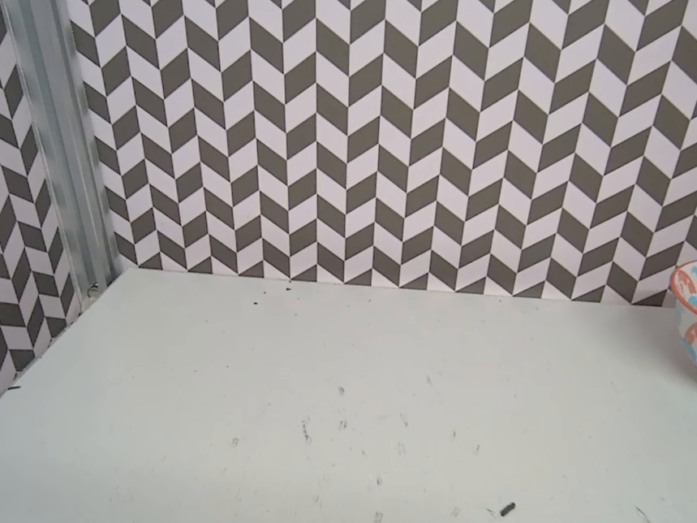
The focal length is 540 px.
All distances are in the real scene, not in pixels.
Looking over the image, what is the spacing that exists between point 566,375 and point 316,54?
0.285 m

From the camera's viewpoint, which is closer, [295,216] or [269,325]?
[269,325]

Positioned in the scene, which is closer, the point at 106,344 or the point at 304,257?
the point at 106,344

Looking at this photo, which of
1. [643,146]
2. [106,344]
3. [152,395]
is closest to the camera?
[152,395]

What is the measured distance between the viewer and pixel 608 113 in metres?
0.440

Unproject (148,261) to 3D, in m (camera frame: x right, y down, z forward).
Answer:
(-0.195, 0.002, 0.514)

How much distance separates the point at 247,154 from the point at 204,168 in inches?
1.61

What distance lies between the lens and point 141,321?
1.419 ft

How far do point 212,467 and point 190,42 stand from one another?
307 mm

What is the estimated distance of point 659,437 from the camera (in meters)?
0.328

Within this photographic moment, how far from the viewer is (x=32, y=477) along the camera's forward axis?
10.90 inches

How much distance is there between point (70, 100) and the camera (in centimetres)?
44.2

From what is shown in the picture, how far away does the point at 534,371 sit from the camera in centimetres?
39.4

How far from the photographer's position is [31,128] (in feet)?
1.437

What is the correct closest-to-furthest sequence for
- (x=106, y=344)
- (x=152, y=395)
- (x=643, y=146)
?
(x=152, y=395), (x=106, y=344), (x=643, y=146)

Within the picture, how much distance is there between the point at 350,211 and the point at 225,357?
0.546 ft

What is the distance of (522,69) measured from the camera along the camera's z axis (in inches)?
16.99

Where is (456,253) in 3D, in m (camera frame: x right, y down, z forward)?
(0.091, -0.003, 0.487)

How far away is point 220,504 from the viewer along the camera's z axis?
0.867 feet

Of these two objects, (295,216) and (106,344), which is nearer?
(106,344)

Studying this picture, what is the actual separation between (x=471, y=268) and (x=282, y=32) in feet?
0.780

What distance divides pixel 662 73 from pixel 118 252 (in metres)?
0.466

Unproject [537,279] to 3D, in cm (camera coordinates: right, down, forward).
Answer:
(16.0, 1.8, 49.2)
